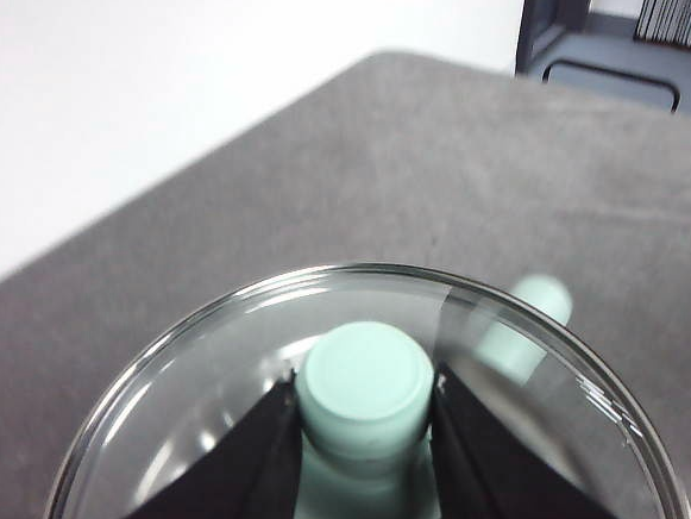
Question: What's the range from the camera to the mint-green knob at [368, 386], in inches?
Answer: 4.3

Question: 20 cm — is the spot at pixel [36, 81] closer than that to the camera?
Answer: no

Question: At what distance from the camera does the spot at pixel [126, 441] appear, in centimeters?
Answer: 16.3

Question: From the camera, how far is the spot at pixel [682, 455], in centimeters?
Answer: 33.0

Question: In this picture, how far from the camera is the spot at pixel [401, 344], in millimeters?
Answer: 118

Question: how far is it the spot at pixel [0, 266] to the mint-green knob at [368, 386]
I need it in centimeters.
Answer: 47.1

